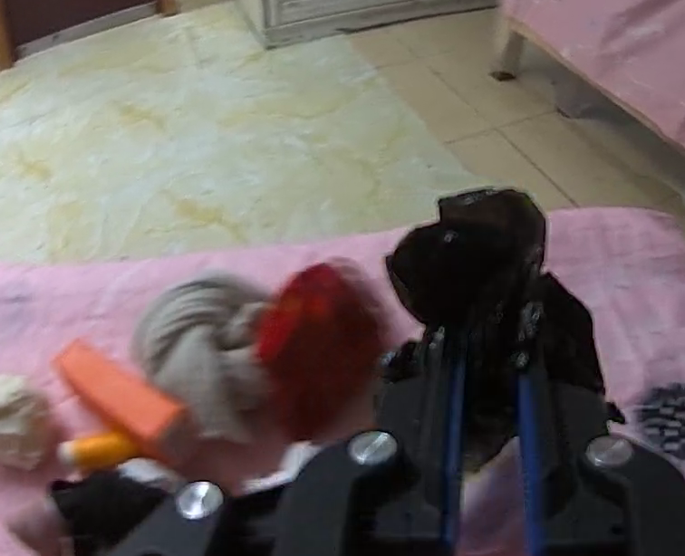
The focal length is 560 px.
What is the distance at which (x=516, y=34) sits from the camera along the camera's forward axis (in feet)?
5.558

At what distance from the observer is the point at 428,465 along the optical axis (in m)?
0.081

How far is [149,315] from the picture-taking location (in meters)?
0.269

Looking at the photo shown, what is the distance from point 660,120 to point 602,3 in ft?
1.243

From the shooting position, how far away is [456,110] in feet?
5.669

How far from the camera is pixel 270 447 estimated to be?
0.271 m

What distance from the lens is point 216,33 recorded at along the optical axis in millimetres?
2149

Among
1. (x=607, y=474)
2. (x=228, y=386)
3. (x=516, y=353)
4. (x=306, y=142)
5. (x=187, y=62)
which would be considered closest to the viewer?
(x=607, y=474)

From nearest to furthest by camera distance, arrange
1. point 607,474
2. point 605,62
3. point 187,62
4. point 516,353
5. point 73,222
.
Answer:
point 607,474 < point 516,353 < point 605,62 < point 73,222 < point 187,62

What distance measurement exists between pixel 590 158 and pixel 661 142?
249mm

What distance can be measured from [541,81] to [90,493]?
1961 mm

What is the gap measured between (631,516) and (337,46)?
216.3cm

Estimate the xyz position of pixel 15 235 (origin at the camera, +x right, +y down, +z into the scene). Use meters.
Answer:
(-0.994, -0.089, 1.464)

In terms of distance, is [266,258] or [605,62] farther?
[605,62]

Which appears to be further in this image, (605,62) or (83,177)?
(83,177)

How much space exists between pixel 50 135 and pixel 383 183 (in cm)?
122.9

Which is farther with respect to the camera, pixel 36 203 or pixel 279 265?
pixel 36 203

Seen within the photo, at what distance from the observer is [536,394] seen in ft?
0.298

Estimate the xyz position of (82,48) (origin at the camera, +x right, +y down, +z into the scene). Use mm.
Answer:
(-1216, -942, 2153)

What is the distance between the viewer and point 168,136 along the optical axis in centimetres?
171.2

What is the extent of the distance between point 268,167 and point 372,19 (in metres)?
0.943

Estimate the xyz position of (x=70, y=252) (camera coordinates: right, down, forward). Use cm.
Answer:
(-76.1, -4.8, 141.4)

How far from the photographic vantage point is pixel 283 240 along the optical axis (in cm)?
140.6
